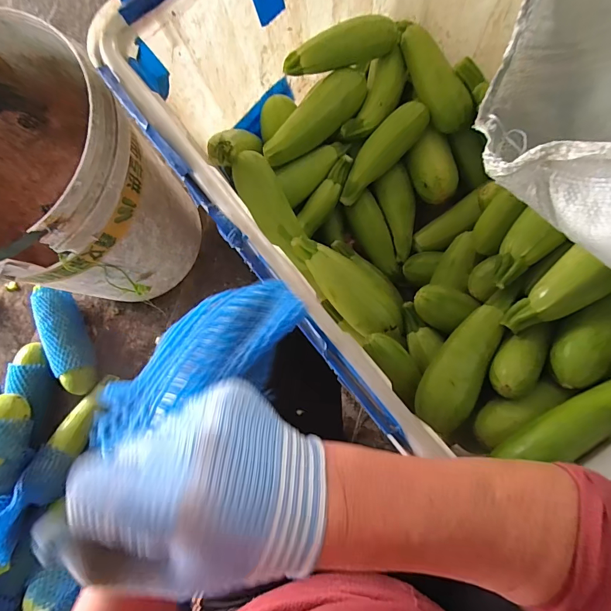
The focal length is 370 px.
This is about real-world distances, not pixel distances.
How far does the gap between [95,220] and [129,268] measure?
0.475 ft

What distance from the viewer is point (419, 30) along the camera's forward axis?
1.998 ft

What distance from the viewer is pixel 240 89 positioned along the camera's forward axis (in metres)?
0.575

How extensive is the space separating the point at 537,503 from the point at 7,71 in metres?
0.729

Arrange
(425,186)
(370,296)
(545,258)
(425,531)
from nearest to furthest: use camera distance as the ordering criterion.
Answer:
(425,531)
(545,258)
(370,296)
(425,186)

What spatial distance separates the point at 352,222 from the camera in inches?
26.05

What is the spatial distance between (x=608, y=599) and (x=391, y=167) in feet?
1.887

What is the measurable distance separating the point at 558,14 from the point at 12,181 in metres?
0.773

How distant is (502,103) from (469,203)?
0.225 metres

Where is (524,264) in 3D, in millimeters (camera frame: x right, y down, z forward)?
(259, -49, 443)

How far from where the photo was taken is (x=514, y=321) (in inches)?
16.96

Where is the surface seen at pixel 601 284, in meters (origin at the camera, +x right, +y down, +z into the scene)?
(0.309, -0.022, 0.391)

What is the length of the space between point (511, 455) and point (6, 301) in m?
0.912

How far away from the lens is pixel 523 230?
443 millimetres

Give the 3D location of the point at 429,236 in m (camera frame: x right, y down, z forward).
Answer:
(0.215, -0.120, 0.647)

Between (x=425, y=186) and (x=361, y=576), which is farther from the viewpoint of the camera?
(x=425, y=186)

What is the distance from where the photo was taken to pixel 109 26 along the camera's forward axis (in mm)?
397

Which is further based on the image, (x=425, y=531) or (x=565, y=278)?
(x=565, y=278)

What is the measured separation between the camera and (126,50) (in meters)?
0.416

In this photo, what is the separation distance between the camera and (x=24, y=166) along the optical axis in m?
0.614

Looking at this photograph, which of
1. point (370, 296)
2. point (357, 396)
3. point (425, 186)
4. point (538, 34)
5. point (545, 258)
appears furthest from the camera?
point (425, 186)

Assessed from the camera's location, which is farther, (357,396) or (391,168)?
(391,168)

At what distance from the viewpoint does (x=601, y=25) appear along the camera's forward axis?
375 millimetres
